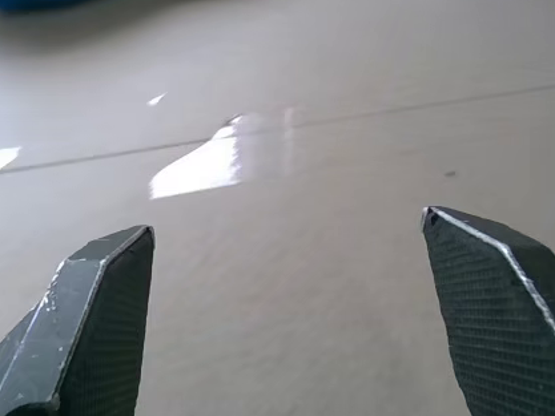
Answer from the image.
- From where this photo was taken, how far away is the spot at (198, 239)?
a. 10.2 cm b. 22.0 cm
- b
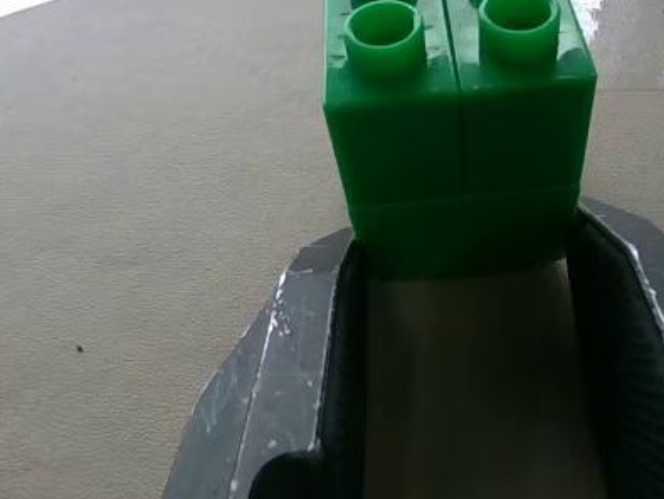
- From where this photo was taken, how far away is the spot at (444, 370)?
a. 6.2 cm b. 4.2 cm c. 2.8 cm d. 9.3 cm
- d
